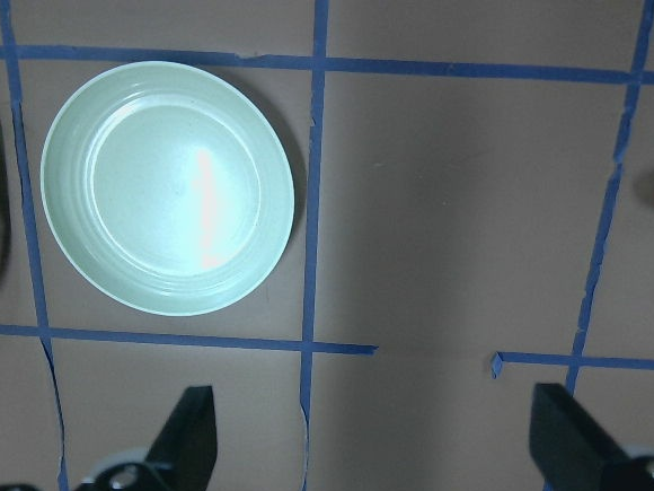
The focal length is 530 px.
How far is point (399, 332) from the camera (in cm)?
46.2
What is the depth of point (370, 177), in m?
0.422
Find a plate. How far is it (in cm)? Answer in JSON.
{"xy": [168, 194], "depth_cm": 42.4}
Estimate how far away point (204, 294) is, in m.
0.441
